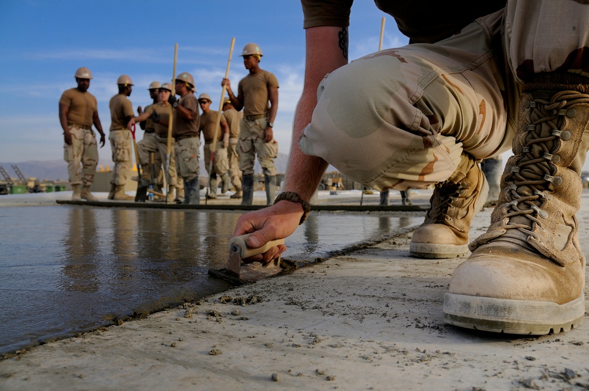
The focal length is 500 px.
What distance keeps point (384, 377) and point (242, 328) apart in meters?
0.33

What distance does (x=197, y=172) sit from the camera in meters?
7.24

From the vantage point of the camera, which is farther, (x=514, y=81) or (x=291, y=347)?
(x=514, y=81)

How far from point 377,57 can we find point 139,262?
1.06 meters

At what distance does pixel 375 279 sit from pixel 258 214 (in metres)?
0.39

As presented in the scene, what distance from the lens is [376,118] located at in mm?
1219

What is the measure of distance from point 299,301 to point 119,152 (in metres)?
9.00

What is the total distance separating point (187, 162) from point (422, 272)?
6.02 metres

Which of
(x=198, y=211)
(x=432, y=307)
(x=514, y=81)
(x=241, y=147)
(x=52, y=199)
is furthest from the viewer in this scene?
(x=52, y=199)

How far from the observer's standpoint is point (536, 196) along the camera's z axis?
1.13m

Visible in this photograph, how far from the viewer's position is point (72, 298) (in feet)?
3.89

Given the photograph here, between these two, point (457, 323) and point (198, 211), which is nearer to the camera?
point (457, 323)

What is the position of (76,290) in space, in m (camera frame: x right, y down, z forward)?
(-0.56, 0.25, 1.28)

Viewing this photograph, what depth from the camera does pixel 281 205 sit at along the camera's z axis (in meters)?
1.48

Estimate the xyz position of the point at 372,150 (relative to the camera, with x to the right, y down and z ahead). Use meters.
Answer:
(0.20, -0.11, 1.26)

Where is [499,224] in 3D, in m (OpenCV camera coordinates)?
(0.47, 0.07, 1.14)

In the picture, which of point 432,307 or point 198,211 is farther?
point 198,211

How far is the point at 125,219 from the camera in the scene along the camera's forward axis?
12.8 ft

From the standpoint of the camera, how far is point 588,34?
1.10 metres

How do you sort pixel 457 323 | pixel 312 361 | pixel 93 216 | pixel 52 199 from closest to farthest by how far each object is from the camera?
pixel 312 361
pixel 457 323
pixel 93 216
pixel 52 199

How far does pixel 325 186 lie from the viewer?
67.6 ft

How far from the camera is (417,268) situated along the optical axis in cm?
165

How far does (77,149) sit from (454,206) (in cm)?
801
